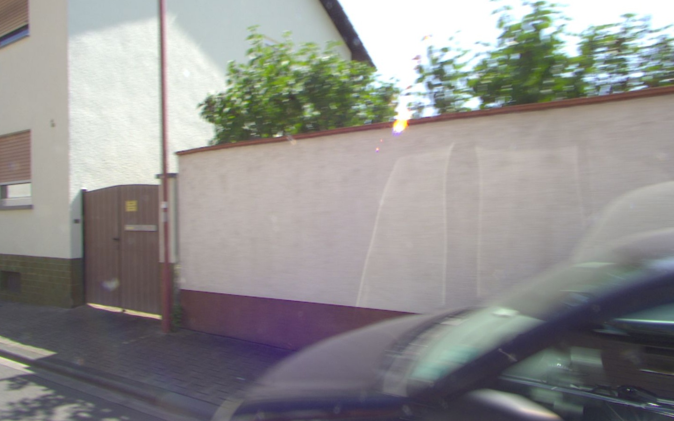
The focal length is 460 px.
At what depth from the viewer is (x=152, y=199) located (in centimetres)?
643

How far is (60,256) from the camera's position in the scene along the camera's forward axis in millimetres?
7390

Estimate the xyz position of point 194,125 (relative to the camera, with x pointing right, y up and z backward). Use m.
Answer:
(-2.86, 1.65, -9.27)

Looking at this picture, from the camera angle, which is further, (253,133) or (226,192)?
(253,133)

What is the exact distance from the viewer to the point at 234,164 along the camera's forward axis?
538cm

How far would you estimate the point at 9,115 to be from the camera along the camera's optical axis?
8361 millimetres

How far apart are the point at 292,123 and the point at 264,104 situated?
39 cm

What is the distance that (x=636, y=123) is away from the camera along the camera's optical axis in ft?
11.1

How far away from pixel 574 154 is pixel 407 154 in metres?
1.39

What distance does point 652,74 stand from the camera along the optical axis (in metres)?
3.89

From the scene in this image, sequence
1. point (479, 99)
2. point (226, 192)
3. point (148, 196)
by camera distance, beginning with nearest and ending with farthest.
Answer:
1. point (479, 99)
2. point (226, 192)
3. point (148, 196)

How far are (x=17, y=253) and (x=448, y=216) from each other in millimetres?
7794

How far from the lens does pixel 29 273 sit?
7889mm

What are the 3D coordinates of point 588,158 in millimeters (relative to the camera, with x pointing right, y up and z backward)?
(1940, 384, -3515)

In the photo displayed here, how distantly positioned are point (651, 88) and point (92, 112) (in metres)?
7.60

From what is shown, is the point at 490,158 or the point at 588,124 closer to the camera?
the point at 588,124

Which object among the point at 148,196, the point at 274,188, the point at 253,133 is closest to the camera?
the point at 274,188

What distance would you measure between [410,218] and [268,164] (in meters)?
1.77

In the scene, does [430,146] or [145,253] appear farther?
[145,253]

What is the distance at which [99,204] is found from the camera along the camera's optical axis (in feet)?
23.6

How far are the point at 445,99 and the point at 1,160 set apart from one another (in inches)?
331

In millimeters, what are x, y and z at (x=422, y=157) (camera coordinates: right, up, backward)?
(783, 465, -4210)

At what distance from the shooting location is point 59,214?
7.41 m
